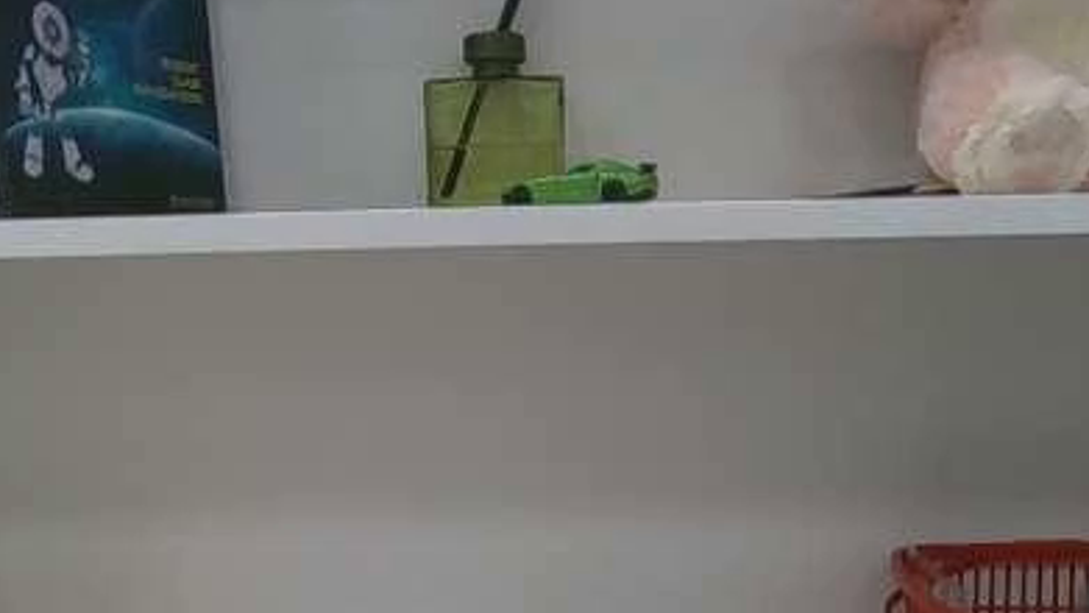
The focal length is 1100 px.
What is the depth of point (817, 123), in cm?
72.9
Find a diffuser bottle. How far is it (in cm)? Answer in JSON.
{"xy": [494, 118], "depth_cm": 70.0}
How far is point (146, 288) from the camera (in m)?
0.775
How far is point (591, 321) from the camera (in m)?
0.760
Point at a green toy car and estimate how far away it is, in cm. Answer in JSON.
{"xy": [583, 182], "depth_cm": 52.2}
